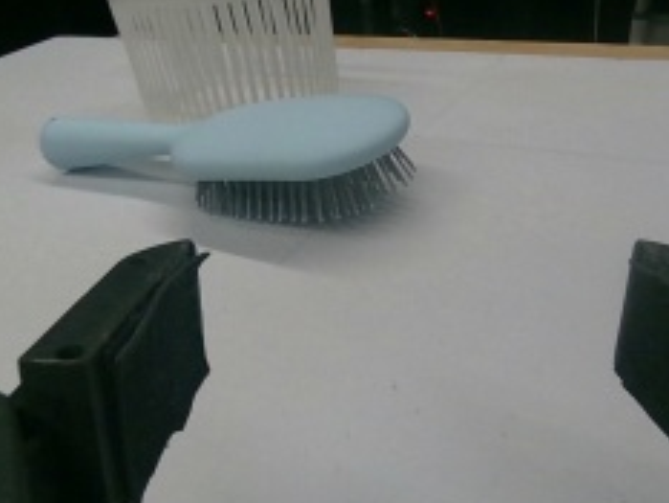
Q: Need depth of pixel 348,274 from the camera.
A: 9.7 inches
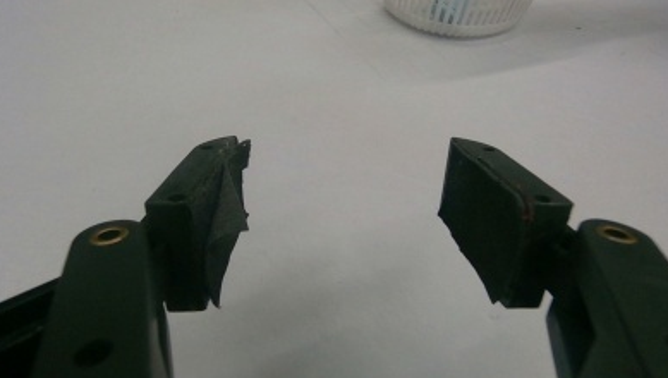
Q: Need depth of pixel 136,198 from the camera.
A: 6.5 inches
